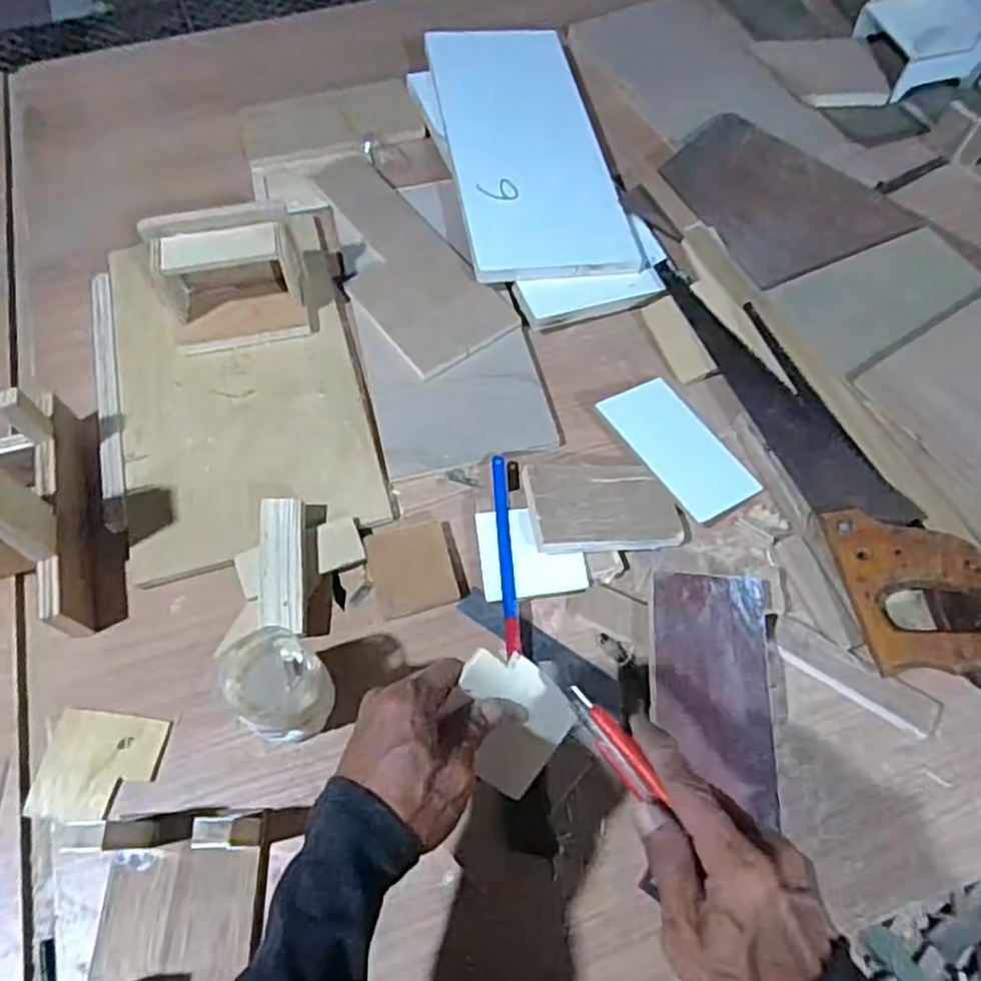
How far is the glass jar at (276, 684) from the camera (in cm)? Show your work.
Edges: (218, 685), (334, 685)
Real size ≈ 8.4 cm
Size in the image = 334 - 218 = 116 px
Focal length ≈ 710 px
Distance = focal length * real size / size in the image = 710 * 8.4 / 116 = 51.4 cm
